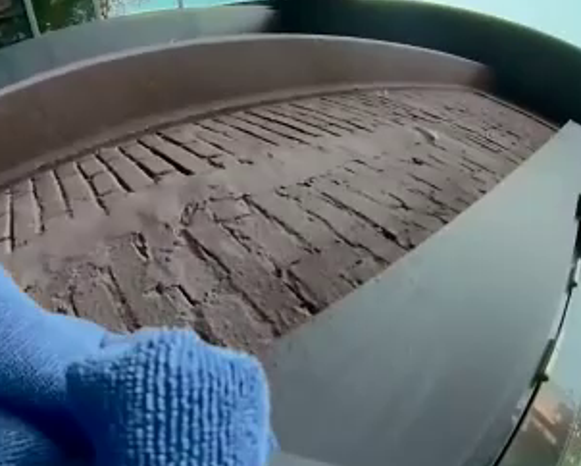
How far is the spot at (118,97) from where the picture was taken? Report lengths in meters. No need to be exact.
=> 0.74 m
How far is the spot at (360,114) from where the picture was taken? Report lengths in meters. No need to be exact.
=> 1.07 m
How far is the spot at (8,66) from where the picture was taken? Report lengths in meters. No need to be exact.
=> 2.20 m
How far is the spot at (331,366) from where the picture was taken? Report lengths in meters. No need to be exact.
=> 0.16 m
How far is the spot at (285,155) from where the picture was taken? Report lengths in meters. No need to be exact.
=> 0.71 m
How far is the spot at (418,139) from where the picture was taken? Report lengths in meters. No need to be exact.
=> 0.95 m
